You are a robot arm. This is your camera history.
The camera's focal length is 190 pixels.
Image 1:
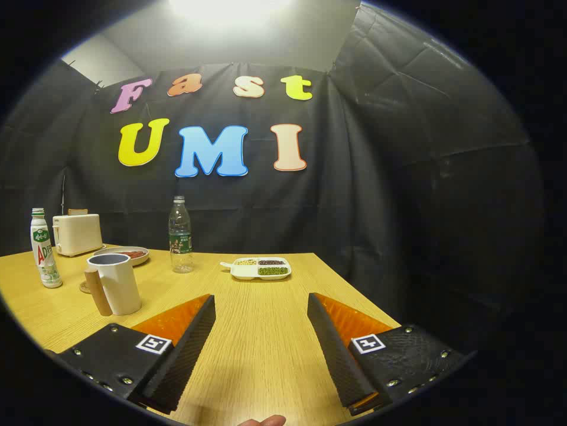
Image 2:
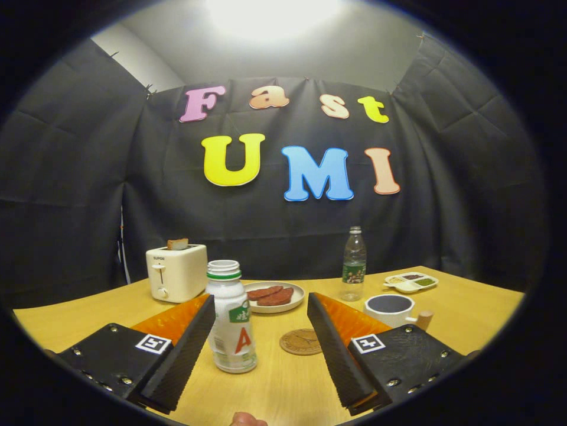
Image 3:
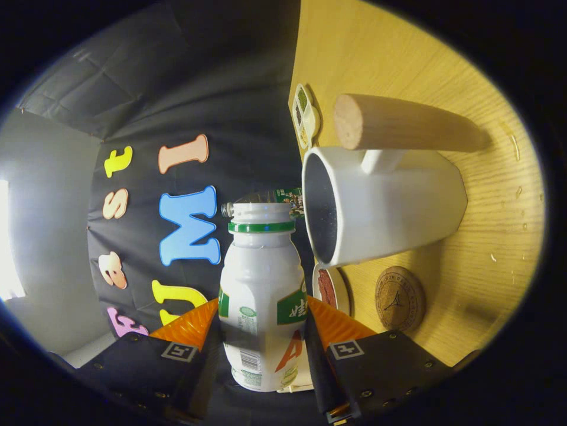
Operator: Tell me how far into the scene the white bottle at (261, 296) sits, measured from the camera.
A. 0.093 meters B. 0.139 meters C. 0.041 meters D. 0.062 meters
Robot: A. 0.093 meters
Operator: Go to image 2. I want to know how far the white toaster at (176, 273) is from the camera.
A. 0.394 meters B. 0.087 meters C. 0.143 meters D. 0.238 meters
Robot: A. 0.394 meters
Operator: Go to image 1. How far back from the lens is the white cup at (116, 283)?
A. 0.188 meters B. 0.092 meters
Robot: A. 0.188 meters
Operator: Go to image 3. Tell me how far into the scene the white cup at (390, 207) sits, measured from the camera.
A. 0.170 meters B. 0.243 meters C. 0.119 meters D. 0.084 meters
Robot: D. 0.084 meters
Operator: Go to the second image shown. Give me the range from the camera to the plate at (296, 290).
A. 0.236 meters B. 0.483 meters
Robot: B. 0.483 meters
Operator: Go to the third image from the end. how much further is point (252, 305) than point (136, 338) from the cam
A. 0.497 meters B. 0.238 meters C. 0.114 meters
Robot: B. 0.238 meters
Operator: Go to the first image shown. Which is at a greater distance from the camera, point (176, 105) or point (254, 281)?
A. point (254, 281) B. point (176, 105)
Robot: B. point (176, 105)
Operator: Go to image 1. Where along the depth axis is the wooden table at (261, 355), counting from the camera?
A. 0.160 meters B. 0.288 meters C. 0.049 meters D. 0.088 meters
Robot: A. 0.160 meters
